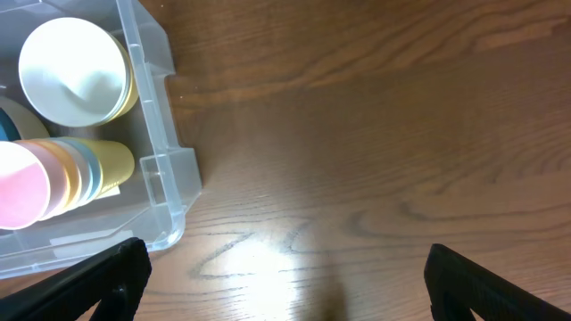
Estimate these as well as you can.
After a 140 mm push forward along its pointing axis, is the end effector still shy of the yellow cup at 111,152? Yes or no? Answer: yes
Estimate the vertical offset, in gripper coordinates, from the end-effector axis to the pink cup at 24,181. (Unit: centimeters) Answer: 4.6 cm down
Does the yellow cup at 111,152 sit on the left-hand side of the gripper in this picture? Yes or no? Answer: yes
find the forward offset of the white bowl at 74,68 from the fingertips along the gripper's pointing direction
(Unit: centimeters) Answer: approximately 28.5 cm
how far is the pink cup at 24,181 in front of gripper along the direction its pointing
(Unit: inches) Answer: approximately 5.5 in
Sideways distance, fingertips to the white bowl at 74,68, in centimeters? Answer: 25.2 cm to the left
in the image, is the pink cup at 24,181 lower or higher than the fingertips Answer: higher
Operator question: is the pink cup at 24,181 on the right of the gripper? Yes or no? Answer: no
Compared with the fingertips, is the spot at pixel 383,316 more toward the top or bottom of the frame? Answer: bottom
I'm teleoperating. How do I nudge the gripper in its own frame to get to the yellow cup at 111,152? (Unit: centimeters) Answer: 20.7 cm to the left; 6.4 cm down; 24.5 cm forward
